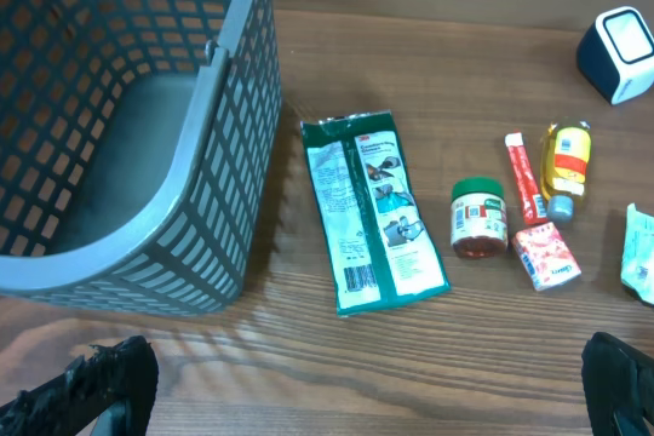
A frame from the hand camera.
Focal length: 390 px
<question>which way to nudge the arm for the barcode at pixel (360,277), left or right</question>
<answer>Left, as far as I can tell.</answer>
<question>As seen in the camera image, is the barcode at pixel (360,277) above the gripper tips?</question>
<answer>Yes.</answer>
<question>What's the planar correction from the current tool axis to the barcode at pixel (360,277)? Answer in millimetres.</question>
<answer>Aligning the claw with the barcode at pixel (360,277) in the tool frame takes 23 mm left and 200 mm down.</answer>
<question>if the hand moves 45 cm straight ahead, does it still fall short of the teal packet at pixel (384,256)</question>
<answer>no</answer>
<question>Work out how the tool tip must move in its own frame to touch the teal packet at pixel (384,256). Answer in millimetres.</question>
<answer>You'd move 7 mm right, 184 mm down and 347 mm forward.</answer>
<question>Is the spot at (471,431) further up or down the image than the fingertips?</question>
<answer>In the image, the spot at (471,431) appears further down.</answer>
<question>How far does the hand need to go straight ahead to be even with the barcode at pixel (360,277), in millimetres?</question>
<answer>Around 323 mm to go.</answer>
